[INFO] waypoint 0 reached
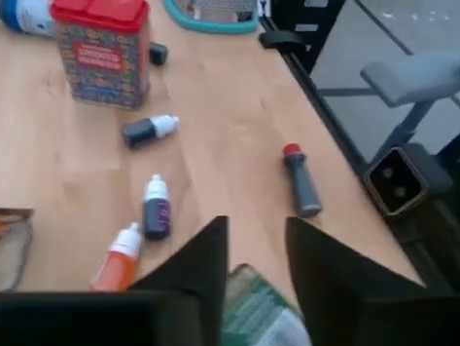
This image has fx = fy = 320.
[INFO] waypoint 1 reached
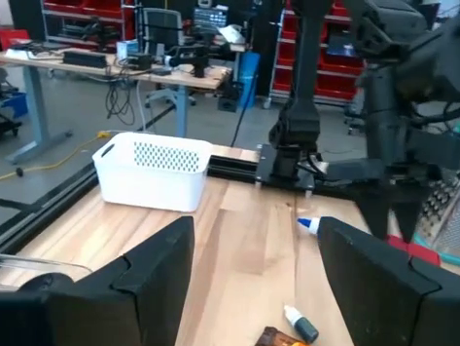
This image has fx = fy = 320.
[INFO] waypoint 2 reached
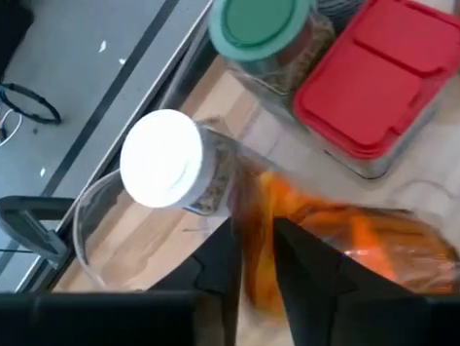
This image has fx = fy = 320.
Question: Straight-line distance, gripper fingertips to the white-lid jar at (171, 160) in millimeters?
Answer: 51mm.

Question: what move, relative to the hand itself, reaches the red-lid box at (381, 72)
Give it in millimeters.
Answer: 52mm right; 52mm up; 39mm forward.

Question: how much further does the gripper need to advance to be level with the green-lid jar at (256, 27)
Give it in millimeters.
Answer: 43mm.

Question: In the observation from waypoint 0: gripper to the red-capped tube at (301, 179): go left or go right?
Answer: Right.

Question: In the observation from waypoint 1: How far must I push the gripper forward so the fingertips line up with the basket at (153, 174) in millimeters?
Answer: 398mm.

